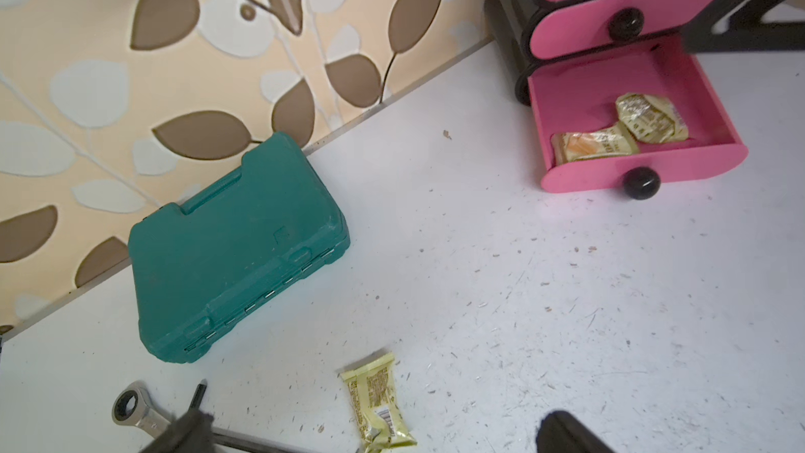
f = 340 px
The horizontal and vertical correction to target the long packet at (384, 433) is 1 cm to the right and 19 cm down.
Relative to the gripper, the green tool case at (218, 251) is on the left.
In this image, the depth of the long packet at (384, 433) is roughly 29 cm.
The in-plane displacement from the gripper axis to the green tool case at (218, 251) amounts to 18 cm to the left and 10 cm down.
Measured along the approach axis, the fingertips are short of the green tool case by 27 cm.
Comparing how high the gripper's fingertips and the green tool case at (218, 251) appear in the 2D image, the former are lower.
